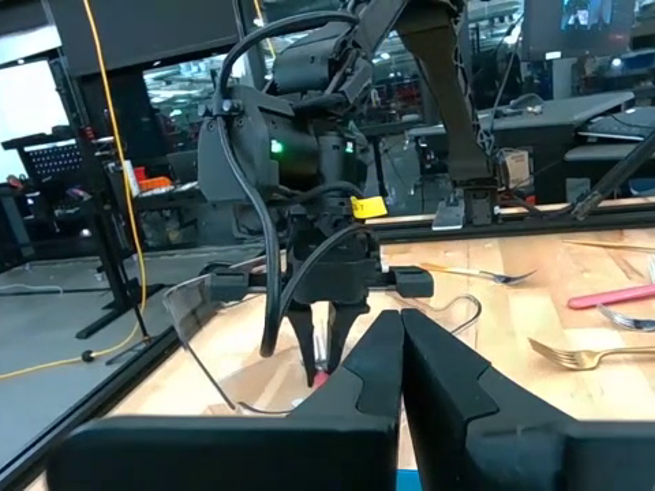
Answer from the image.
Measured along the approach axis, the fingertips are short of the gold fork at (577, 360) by 9.2 inches.
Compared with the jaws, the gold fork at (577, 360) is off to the right.
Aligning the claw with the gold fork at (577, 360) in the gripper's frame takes 7.2 inches right and 6.6 inches down.
